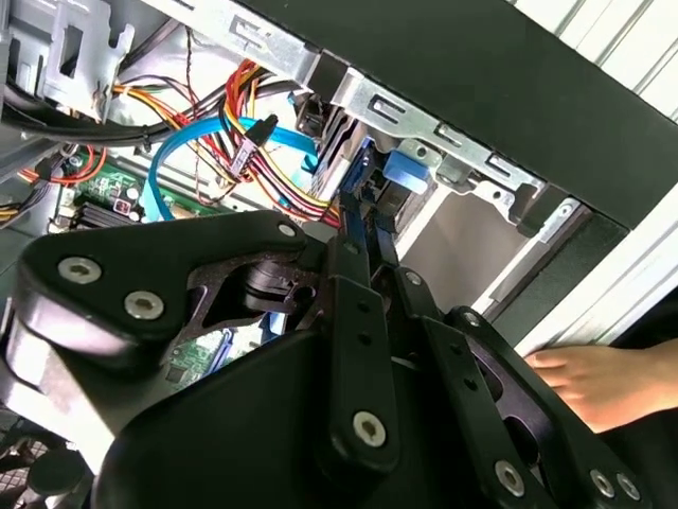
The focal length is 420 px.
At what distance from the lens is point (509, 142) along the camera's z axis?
139 millimetres

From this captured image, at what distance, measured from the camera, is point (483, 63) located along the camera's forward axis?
126 mm

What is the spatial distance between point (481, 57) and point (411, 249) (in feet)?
0.67

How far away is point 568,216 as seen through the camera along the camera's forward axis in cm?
16.0

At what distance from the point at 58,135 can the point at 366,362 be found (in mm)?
212

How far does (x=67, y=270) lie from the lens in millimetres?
68

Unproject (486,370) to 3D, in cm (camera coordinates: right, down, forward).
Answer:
(3.9, 3.1, 10.8)

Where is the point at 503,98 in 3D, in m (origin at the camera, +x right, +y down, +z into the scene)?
(0.053, -0.049, 0.132)

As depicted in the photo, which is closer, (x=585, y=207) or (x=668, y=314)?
(x=585, y=207)

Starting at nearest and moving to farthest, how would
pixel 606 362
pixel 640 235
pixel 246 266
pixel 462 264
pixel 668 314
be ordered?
pixel 246 266 < pixel 462 264 < pixel 640 235 < pixel 606 362 < pixel 668 314

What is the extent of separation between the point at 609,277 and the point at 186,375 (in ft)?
1.36

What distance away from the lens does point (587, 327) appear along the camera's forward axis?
0.42 meters

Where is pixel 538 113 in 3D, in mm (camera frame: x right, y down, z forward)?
(65, -45, 134)

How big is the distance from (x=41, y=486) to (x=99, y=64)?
0.31 meters

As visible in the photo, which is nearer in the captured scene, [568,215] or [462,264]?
[568,215]

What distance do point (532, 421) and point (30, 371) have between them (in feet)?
0.33

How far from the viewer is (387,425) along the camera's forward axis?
0.216 ft

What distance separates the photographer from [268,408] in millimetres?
68

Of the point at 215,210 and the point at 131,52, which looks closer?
the point at 131,52

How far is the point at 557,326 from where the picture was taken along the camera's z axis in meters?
0.42

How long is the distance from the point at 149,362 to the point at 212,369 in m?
0.36

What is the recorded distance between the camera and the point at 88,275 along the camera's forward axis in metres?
0.07

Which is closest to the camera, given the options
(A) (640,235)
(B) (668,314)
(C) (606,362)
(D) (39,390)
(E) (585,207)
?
(D) (39,390)
